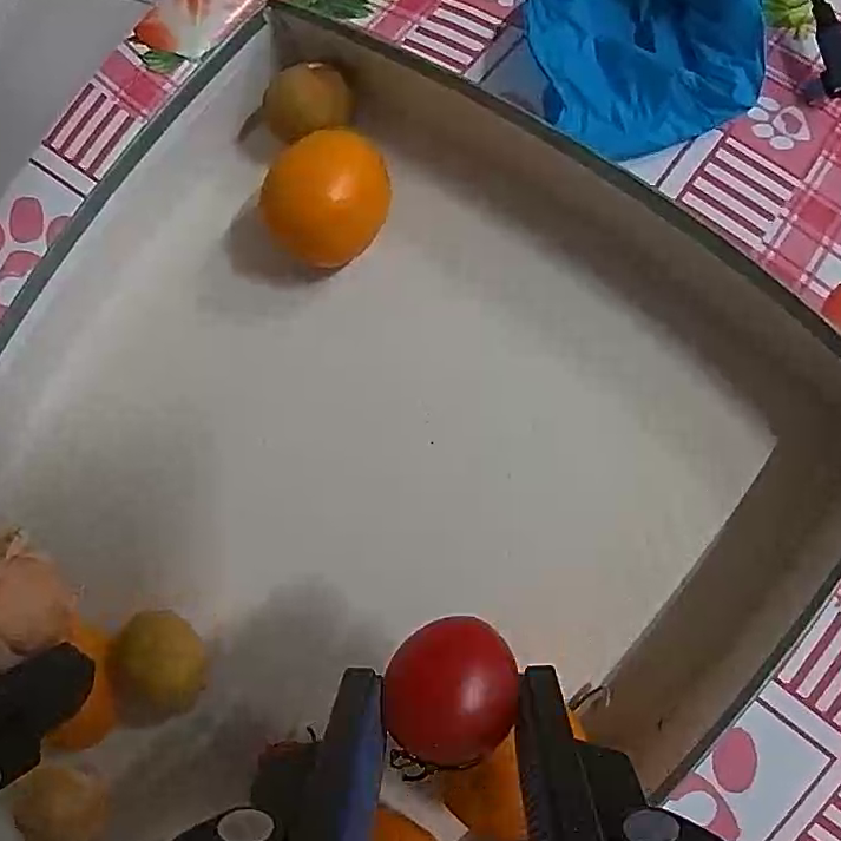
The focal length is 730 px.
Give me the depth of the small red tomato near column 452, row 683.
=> 4.3 inches
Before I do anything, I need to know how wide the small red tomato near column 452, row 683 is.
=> 0.8 inches
